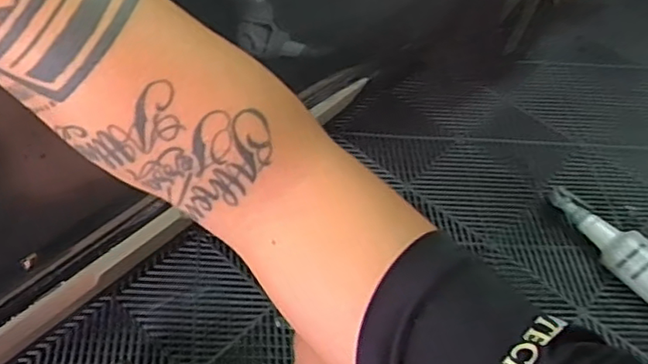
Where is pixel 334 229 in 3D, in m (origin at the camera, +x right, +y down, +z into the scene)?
(0.004, 0.019, 0.239)

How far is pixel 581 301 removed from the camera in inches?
47.16

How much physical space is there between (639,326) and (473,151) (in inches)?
18.89

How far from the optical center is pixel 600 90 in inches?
63.57

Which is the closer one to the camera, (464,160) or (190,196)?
(190,196)

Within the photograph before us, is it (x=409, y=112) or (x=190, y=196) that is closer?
(x=190, y=196)

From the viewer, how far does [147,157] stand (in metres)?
0.236

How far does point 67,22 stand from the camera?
206 mm

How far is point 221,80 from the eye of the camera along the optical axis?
0.234 metres

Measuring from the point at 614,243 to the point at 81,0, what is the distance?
120.6cm

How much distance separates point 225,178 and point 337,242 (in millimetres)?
52

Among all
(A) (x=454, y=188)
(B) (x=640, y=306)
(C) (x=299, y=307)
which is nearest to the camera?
(C) (x=299, y=307)

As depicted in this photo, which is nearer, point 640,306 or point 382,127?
point 640,306

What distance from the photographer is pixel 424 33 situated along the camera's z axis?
56.54 inches

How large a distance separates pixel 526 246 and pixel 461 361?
111.6cm

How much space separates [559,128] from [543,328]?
4.624 ft

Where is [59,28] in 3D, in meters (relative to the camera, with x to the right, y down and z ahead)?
(-0.094, -0.055, 0.205)

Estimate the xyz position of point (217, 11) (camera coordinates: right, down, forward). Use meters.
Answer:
(-0.280, -0.446, 1.569)

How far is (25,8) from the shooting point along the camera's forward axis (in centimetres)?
20.0

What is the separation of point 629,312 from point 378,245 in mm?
1105

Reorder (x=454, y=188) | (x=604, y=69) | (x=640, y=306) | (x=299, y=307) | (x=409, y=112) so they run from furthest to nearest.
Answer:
(x=604, y=69) → (x=409, y=112) → (x=454, y=188) → (x=640, y=306) → (x=299, y=307)

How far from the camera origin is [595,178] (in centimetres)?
141.1

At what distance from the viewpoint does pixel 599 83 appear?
1.625 m
